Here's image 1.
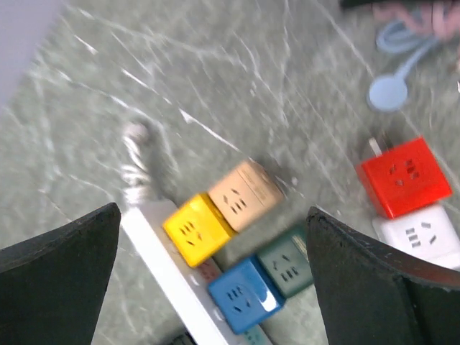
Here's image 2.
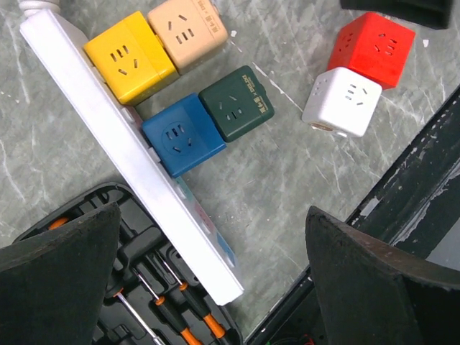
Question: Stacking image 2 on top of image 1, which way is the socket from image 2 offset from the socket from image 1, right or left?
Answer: right

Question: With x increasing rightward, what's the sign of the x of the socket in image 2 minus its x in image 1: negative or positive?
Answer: positive

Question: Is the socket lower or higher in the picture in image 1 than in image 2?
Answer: lower

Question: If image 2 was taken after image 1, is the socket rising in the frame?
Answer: yes

